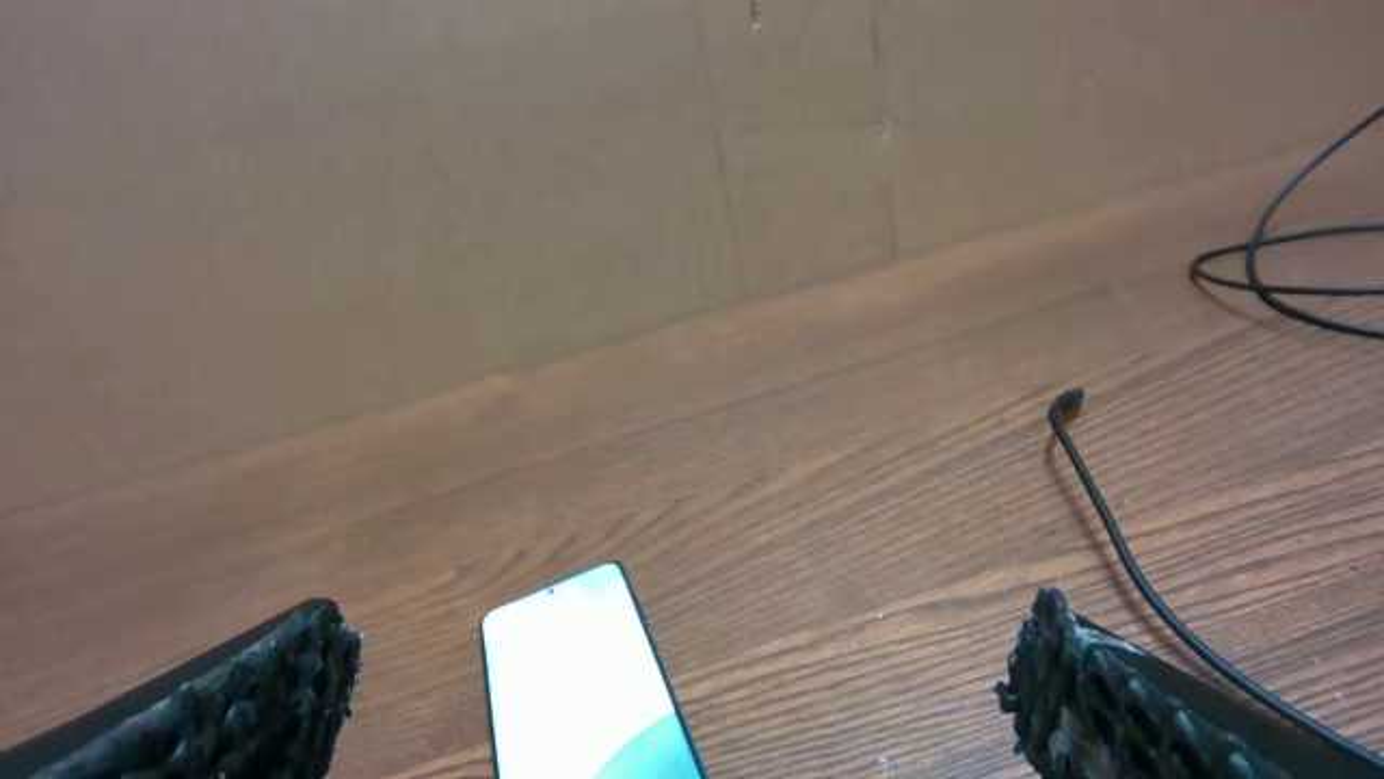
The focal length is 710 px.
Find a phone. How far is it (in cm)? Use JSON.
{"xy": [589, 723], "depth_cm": 27.6}
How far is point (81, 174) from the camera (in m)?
0.494
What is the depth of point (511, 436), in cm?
51.6
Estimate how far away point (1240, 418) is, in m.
0.363
